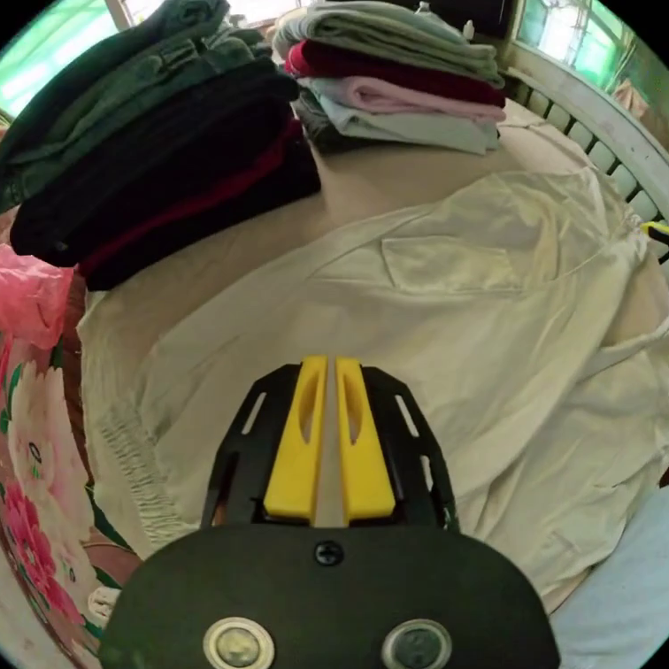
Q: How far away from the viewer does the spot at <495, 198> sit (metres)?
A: 0.235m from the camera.
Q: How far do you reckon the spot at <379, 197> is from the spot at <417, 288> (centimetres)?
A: Straight line: 13.0cm.
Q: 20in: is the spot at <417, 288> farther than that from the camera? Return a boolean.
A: false
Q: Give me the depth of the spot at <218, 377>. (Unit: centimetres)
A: The camera is 20.9cm from the spot at <218, 377>.
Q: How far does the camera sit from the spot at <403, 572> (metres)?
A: 0.036m or so.
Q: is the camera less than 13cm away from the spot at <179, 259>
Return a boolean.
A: false
